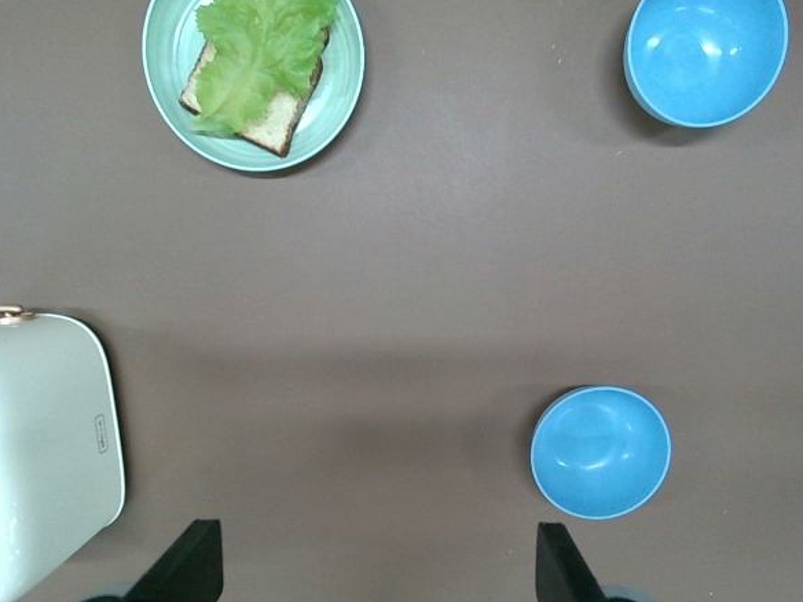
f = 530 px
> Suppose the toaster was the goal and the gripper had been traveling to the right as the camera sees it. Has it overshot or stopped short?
overshot
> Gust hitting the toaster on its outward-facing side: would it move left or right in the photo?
right
